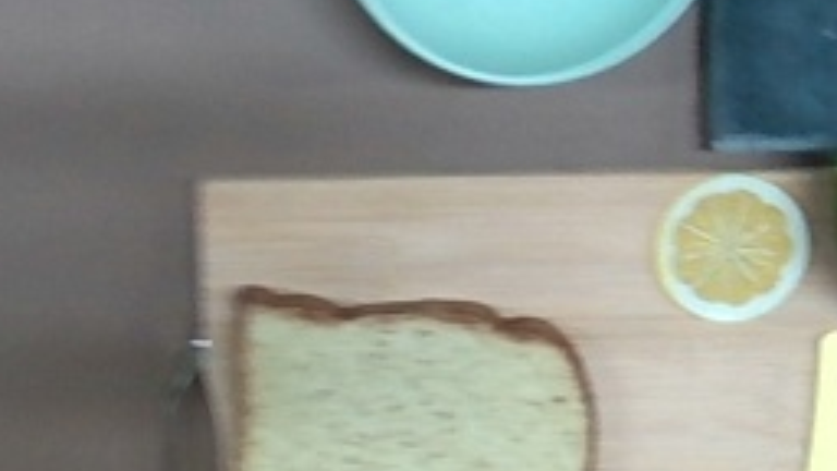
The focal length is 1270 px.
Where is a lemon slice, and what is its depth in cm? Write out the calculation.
Pixel: (730, 250)
Edges: (678, 302), (787, 193)
Apparent size = √((787 − 678)² + (302 − 193)²) = 154 px
True size ≈ 5.8 cm
Depth = focal length × true size / apparent size = 1270 × 5.8 / 154 = 47.8 cm
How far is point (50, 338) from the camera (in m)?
0.518
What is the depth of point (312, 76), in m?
0.488
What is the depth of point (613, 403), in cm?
51.0
